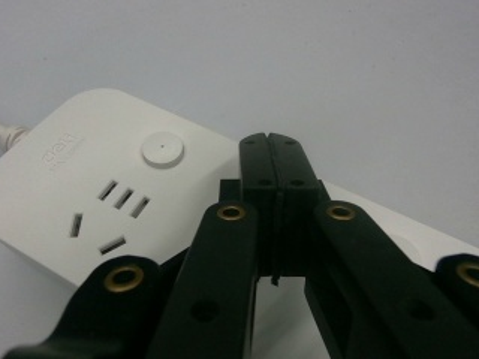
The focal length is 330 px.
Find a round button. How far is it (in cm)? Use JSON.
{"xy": [162, 148], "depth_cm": 11.4}
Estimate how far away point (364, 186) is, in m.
0.150
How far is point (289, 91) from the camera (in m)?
0.181
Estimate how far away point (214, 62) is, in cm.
19.0
